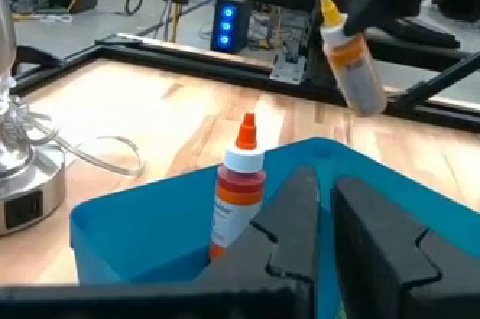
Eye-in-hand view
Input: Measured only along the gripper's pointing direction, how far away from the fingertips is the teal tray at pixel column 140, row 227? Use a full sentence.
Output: For the fingertips to be even with the teal tray at pixel column 140, row 227, the arm must advance 19.0 cm.
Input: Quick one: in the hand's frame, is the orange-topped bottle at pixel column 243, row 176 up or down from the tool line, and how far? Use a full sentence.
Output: The up/down offset of the orange-topped bottle at pixel column 243, row 176 from the tool axis, in the tool frame, is 9.8 cm down.
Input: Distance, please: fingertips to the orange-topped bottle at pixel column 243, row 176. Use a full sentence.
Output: The gap between the jaw tips and the orange-topped bottle at pixel column 243, row 176 is about 21.5 cm.
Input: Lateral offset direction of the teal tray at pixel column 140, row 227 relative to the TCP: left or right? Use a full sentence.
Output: Relative to my fingers, the teal tray at pixel column 140, row 227 is on my left.
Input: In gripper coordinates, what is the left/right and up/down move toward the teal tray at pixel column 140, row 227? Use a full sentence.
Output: The in-plane displacement from the gripper axis to the teal tray at pixel column 140, row 227 amounts to 11.7 cm left and 14.1 cm down.
